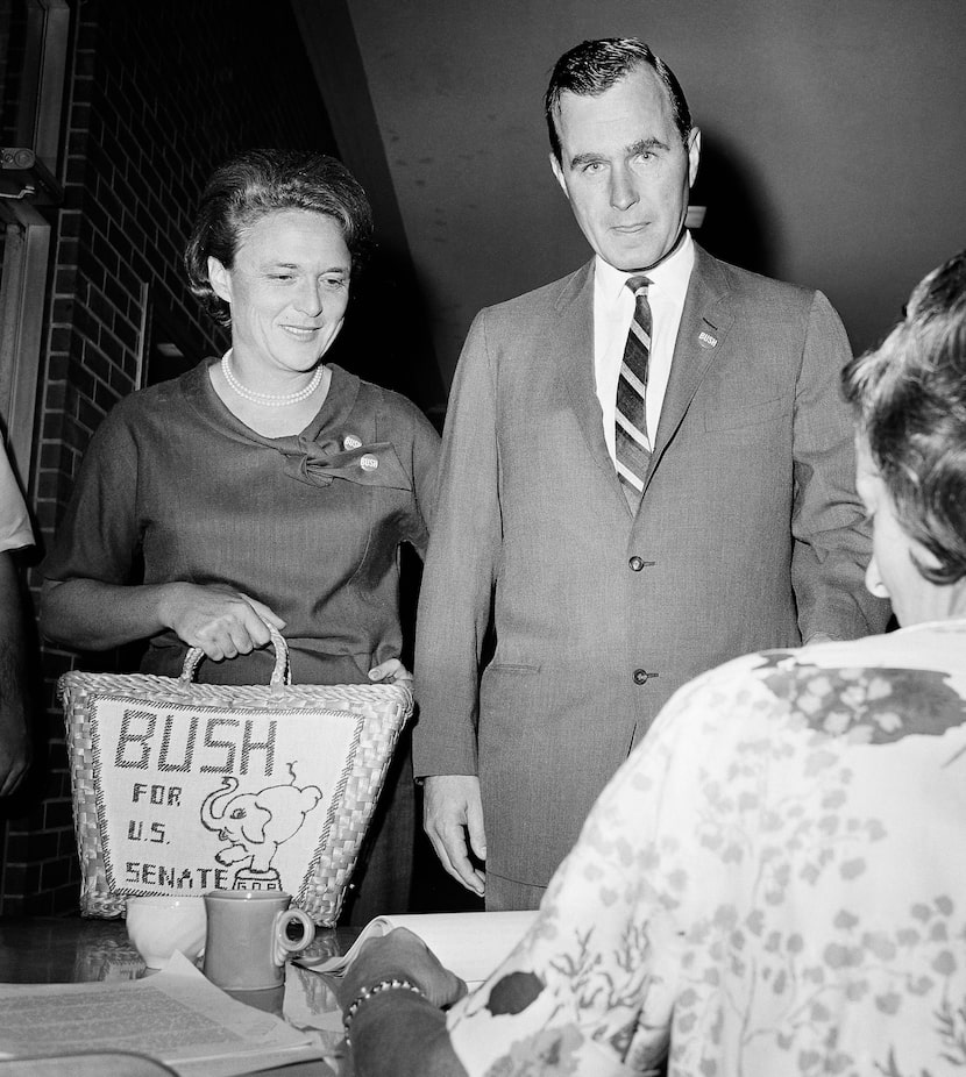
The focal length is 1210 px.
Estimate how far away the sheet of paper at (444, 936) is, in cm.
109.5
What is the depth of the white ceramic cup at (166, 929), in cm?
124.0
